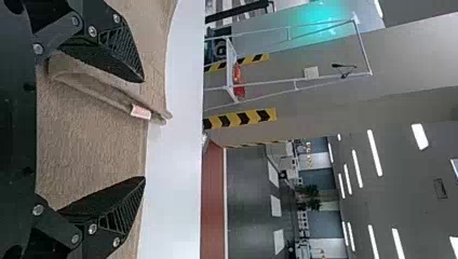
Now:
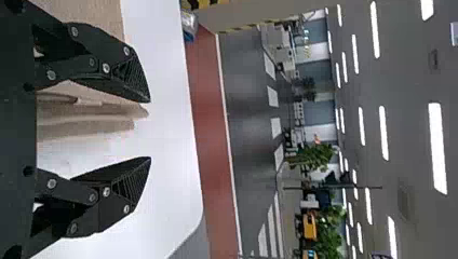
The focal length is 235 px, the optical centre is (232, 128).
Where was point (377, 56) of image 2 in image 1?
[380, 174]
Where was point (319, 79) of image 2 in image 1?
[322, 187]
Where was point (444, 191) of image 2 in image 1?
out of view
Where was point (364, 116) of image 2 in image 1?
[376, 236]
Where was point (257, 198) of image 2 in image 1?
out of view
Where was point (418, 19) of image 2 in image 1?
[415, 148]
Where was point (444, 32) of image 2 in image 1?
[444, 165]
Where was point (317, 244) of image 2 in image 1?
out of view
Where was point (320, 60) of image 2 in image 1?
[322, 169]
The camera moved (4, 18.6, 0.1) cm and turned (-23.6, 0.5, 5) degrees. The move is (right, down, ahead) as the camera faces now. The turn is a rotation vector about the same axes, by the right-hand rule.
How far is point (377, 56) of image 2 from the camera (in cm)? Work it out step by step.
Same point in image 1: (380, 174)
Lens distortion: small
Corrected for the turn = (380, 174) rotated by (23.6, -0.5, -5) degrees = (379, 63)
Disparity in y = 63 − 56 = 7 px, too small to triangulate
Estimated depth ≈ 544.2 cm
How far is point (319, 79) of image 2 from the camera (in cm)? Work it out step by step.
Same point in image 1: (322, 187)
Lens distortion: small
Corrected for the turn = (322, 187) rotated by (23.6, -0.5, -5) degrees = (319, 81)
Disparity in y = 81 − 79 = 2 px, too small to triangulate
Estimated depth ≈ 1254.8 cm
